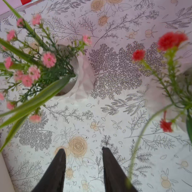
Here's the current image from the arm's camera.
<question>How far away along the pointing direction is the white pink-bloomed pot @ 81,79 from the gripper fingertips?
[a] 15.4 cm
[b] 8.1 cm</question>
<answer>b</answer>
